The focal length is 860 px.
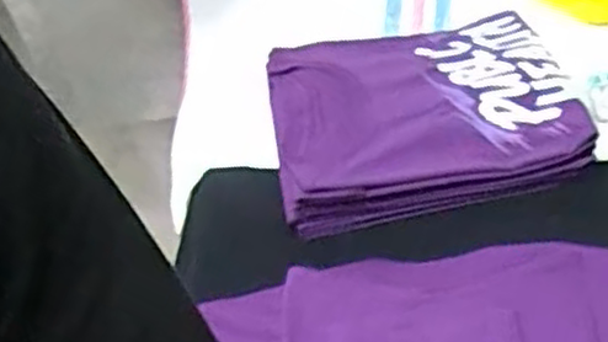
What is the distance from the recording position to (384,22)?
123.7cm

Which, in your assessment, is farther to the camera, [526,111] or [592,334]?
[526,111]

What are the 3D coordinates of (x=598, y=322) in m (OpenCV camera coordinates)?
(0.256, 0.132, 0.719)

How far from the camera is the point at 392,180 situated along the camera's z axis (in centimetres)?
86.9

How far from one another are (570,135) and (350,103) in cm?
24.1

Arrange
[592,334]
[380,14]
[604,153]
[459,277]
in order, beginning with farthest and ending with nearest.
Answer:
[380,14] → [604,153] → [459,277] → [592,334]

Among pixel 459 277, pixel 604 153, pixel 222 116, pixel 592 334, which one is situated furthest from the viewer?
pixel 222 116

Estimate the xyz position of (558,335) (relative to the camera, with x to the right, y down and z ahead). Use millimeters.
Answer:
(219, 142, 716)

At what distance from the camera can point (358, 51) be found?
3.243 ft

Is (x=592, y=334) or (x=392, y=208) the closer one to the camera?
(x=592, y=334)

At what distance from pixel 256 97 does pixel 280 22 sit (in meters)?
0.136

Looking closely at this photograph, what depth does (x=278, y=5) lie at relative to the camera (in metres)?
1.336

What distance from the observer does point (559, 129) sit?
861 millimetres

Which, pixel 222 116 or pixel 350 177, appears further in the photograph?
pixel 222 116

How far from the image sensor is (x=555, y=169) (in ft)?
2.803

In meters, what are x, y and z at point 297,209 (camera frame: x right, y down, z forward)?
(-0.006, 0.038, 0.846)

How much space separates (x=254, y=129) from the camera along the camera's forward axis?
143.5cm

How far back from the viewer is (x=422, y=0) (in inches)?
48.77

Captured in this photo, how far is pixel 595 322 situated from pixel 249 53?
2.684 feet

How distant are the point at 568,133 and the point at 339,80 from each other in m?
0.260

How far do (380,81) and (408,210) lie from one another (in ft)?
0.536

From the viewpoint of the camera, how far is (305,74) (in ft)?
3.169

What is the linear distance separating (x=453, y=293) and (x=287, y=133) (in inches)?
9.57
